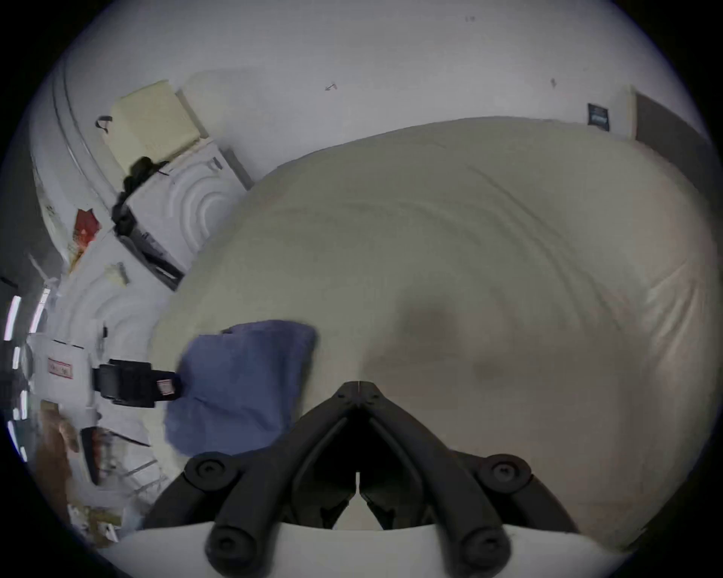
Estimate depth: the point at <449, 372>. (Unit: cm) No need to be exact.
16 cm.
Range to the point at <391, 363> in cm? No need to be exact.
18 cm.
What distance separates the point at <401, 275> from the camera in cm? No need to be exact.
23 cm.
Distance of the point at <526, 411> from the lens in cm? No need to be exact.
11 cm.
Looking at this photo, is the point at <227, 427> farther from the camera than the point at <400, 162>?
No.
